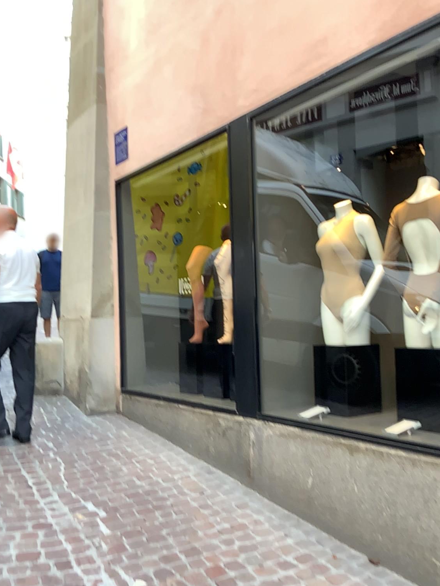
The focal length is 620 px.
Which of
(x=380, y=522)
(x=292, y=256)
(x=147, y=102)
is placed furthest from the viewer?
(x=147, y=102)

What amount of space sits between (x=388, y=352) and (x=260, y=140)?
1.54 m

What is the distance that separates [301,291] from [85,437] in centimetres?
196

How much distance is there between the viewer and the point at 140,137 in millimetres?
4905

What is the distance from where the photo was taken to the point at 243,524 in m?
3.17

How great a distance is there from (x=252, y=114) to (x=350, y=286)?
1.15 metres

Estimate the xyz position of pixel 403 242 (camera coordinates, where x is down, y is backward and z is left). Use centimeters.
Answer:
(-25, -308, -92)

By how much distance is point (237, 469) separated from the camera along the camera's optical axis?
150 inches

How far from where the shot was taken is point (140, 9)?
197 inches

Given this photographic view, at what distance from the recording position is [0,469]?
386 cm

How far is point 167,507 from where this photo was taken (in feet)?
11.1

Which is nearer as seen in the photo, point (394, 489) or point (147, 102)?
point (394, 489)

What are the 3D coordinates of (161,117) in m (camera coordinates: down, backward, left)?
(-1.30, -4.63, 0.43)

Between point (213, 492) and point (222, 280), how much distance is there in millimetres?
1251

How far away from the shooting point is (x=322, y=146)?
402 cm

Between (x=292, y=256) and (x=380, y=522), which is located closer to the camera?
(x=380, y=522)

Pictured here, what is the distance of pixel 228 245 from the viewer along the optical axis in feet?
12.2

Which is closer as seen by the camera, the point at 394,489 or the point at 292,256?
the point at 394,489

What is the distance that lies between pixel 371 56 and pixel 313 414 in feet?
6.28

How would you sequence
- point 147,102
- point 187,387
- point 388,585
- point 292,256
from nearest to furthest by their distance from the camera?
point 388,585
point 292,256
point 187,387
point 147,102

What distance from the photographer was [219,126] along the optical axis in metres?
3.97

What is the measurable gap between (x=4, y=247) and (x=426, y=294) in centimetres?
292

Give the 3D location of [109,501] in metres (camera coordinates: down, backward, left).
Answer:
(1.16, -3.43, 0.61)
